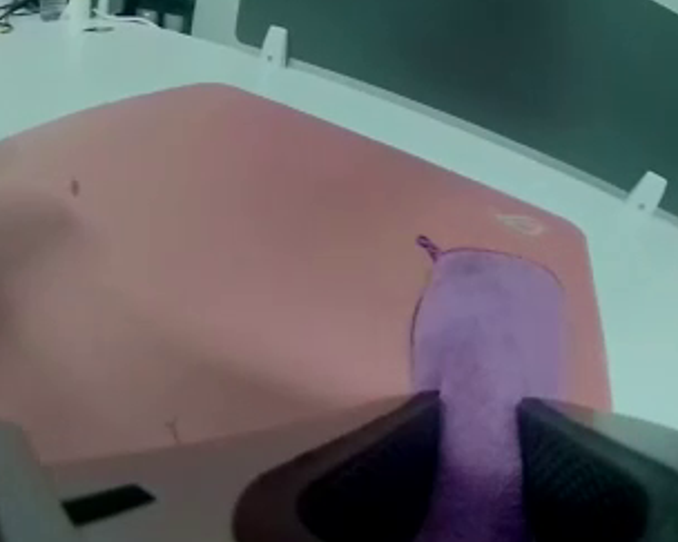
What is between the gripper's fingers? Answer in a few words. A purple cloth
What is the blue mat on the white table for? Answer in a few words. The mat is pink, not blue
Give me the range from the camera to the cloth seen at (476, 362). About 0.107 m.
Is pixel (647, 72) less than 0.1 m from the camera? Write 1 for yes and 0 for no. 0
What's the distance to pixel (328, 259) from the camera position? About 0.187 m.
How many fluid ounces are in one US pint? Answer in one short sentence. There are 16 US fluid ounces in one US pint.
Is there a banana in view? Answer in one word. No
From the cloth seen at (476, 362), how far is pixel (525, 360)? About 0.018 m.
